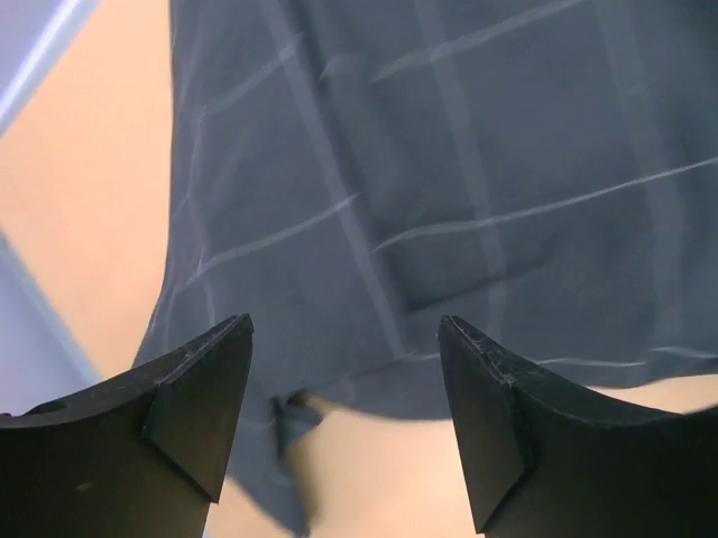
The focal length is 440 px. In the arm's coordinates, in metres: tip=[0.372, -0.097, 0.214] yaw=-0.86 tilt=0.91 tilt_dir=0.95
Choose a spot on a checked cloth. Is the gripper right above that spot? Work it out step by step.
Checked cloth: pixel (449, 168)
Where the gripper would land: (420, 292)
Error right in the picture ≈ 0.021 m
Error up in the picture ≈ 0.081 m
Picture right, in the arm's axes = (cos(yaw), sin(yaw)) = (cos(-0.86), sin(-0.86)) = (0.652, -0.758)
Picture up, in the arm's axes = (-sin(yaw), cos(yaw)) = (0.758, 0.652)
Move = error right × picture right + error up × picture up = 0.021 × (0.652, -0.758) + 0.081 × (0.758, 0.652) = (0.075, 0.037) m
New position = tip + move = (0.372, -0.097) + (0.075, 0.037) = (0.447, -0.060) m
Length of the move = √(0.075² + 0.037²) = 0.084 m
Lined up (within 0.02 m)? 0.084 ≥ 0.02, so no
